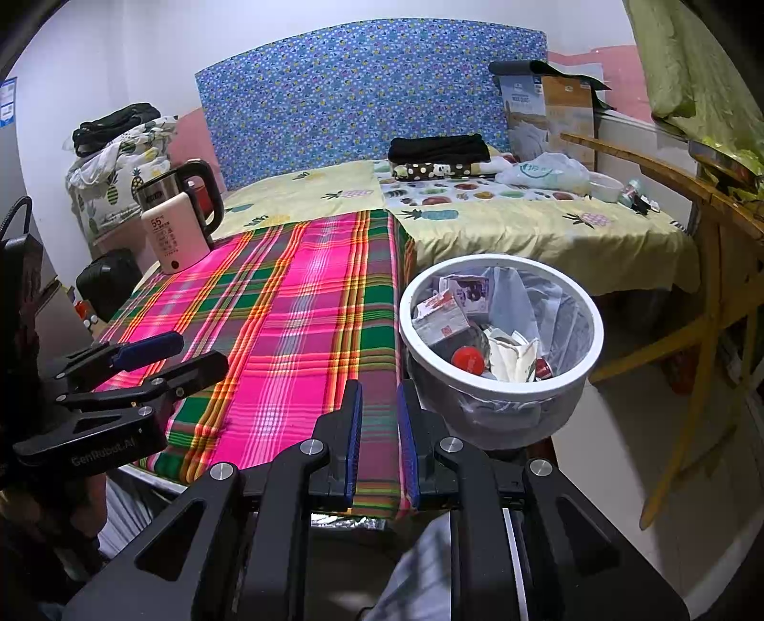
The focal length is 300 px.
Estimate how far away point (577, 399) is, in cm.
25.9
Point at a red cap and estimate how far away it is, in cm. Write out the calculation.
Location: (468, 358)
Endpoints: (454, 351), (486, 367)
Size in pixels = sqrt((486 - 454)^2 + (367 - 351)^2) = 36 px
True size ≈ 3.3 cm
Depth = focal length * true size / size in pixels = 300 * 3.3 / 36 = 27.5 cm
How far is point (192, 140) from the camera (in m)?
1.21
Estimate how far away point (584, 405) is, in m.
0.67
